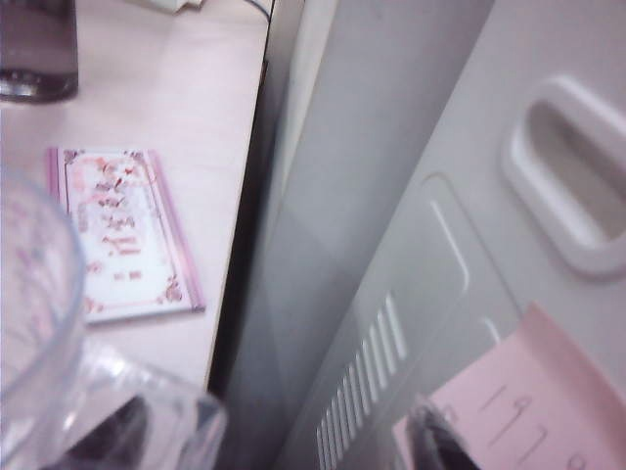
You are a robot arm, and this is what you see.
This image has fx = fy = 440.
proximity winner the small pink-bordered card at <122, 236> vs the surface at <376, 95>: small pink-bordered card at <122, 236>
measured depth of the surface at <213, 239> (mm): 246
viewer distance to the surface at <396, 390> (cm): 25.7
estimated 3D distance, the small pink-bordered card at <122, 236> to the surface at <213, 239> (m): 0.046
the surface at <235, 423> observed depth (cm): 52.8
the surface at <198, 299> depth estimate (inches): 8.2
